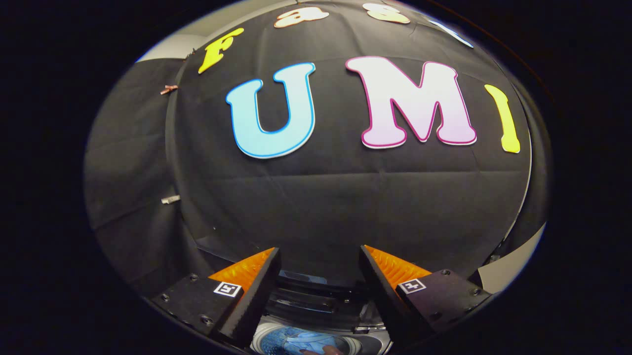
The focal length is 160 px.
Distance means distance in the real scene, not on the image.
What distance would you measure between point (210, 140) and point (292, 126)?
1.173 feet

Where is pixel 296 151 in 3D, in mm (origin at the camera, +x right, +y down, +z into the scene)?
(-65, -103, 426)

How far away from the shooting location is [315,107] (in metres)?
0.377

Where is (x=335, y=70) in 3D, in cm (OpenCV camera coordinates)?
(4.0, -35.3, 32.9)

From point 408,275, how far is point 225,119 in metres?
0.636

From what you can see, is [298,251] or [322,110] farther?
[298,251]

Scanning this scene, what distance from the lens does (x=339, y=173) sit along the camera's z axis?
16.30 inches

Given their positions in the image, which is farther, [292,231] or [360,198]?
[292,231]

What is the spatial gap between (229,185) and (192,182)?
28.2cm

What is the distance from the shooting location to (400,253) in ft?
1.417

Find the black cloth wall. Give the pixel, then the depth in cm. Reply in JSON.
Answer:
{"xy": [345, 197], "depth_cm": 42.8}

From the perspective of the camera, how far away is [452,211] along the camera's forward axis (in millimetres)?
352

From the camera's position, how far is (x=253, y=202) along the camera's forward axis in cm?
51.8

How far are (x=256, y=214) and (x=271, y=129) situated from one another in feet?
1.084

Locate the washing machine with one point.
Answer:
(321,305)

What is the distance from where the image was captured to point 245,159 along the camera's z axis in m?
0.476

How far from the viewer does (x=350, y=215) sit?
1.441 ft

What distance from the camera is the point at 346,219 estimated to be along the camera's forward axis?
1.460 feet

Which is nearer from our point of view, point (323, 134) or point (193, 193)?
point (323, 134)
